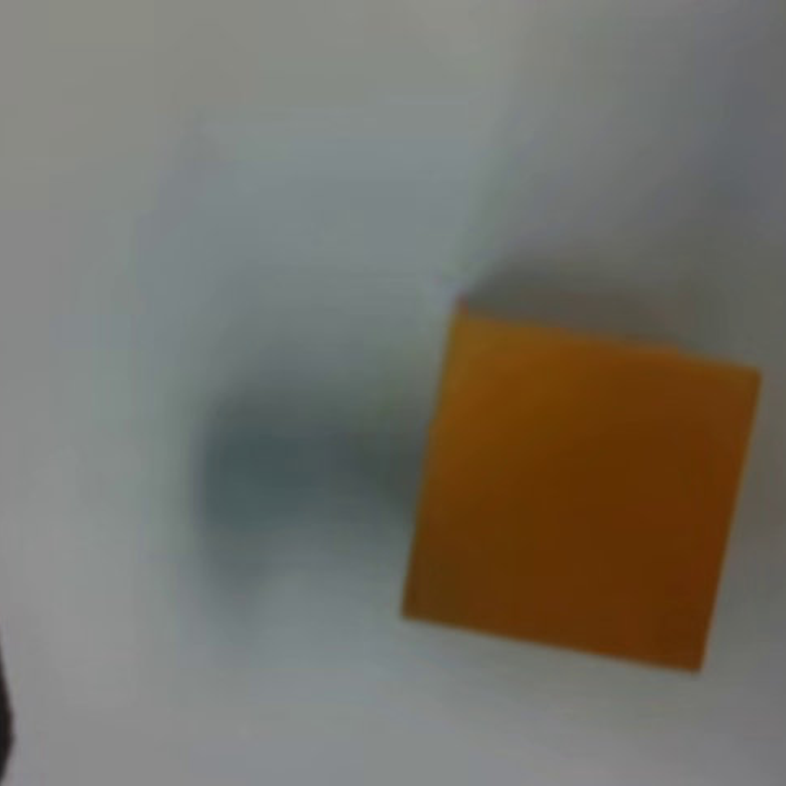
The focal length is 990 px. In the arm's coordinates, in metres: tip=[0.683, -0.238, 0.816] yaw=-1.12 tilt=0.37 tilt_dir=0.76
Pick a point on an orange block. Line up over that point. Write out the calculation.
Orange block: at (583, 465)
Going straight down, the gripper lands at: (394, 607)
Gap right in the image ≈ 0.025 m
Gap up in the image ≈ 0.019 m
Image right, in the arm's axes = (cos(yaw), sin(yaw)) = (cos(-1.12), sin(-1.12)) = (0.436, -0.900)
Image up, in the arm's axes = (-sin(yaw), cos(yaw)) = (0.900, 0.436)
Move = gap right × image right + gap up × image up = 0.025 × (0.436, -0.900) + 0.019 × (0.900, 0.436) = (0.028, -0.014) m
Target = tip + move = (0.683, -0.238) + (0.028, -0.014) = (0.711, -0.252) m
Length of the move = √(0.028² + (-0.014)²) = 0.031 m
Lined up to begin with (within 0.02 m)? 0.031 ≥ 0.02, so no
